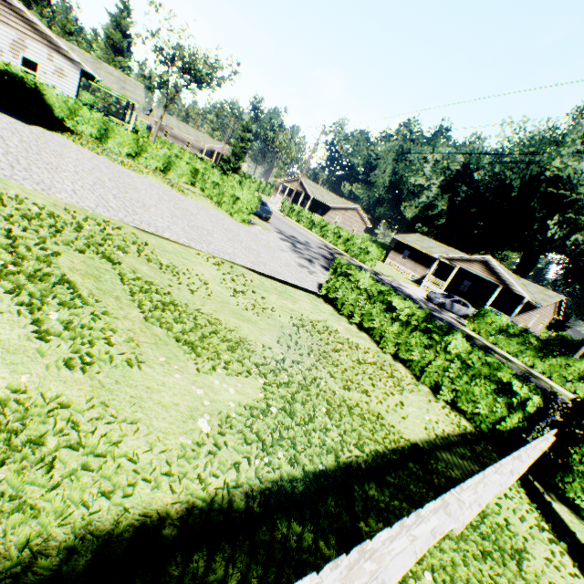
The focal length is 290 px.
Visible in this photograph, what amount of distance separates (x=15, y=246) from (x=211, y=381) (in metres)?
2.74

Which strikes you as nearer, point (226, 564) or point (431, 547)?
point (226, 564)

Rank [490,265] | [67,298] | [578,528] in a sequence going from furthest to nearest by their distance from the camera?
[490,265] > [578,528] > [67,298]

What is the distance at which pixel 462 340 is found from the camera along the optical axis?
815cm

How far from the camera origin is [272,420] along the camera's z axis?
12.4 ft

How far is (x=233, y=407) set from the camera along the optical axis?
3674mm

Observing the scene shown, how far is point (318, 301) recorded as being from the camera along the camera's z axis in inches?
472

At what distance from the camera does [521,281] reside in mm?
36812

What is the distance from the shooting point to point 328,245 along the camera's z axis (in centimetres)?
3325

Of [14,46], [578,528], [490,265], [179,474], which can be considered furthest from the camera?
[490,265]

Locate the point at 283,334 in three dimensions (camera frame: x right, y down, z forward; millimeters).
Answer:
(-199, 973, 6695)

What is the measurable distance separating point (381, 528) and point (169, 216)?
10.7 meters

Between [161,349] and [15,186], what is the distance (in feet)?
17.0

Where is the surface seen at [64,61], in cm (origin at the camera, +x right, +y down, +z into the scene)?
(-1587, -1606, 2036)

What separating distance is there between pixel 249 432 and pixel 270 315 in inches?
172

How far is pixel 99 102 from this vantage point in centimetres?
7481

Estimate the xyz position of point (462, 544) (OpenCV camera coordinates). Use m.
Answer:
(2.28, 3.38, 3.91)

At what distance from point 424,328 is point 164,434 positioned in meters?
8.13

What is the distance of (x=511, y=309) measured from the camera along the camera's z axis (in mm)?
33906

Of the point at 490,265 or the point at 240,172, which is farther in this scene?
the point at 240,172

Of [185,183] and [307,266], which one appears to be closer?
[307,266]

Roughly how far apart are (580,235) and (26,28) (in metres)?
61.7

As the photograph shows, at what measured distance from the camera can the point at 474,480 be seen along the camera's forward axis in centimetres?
242
